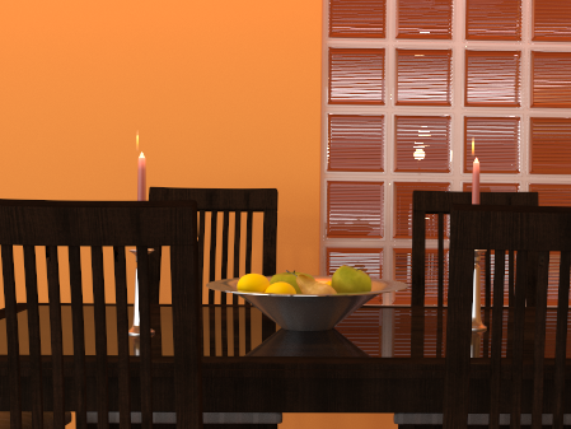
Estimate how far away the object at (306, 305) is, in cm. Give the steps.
Opposite edges: (208, 286), (405, 287)
Physical size ≈ 33.1 cm
Apparent size = √((405 − 208)² + (287 − 286)²) = 197 px
Focal length ≈ 1130 px
Depth = focal length × physical size / apparent size = 1130 × 33.1 / 197 = 189.9 cm
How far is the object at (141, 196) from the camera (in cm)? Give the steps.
Opposite edges: (142, 153), (135, 354)
Physical size ≈ 32.1 cm
Apparent size = √((142 − 135)² + (354 − 153)²) = 201 px
Depth = focal length × physical size / apparent size = 1130 × 32.1 / 201 = 180.5 cm
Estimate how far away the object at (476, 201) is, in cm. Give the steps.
Opposite edges: (479, 161), (479, 334)
Physical size ≈ 29.2 cm
Apparent size = 334 − 161 = 173 px
Depth = focal length × physical size / apparent size = 1130 × 29.2 / 173 = 190.7 cm
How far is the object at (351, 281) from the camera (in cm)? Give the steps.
Opposite edges: (331, 280), (371, 280)
Physical size ≈ 6.8 cm
Apparent size = 371 − 331 = 40 px
Depth = focal length × physical size / apparent size = 1130 × 6.8 / 40 = 192.1 cm
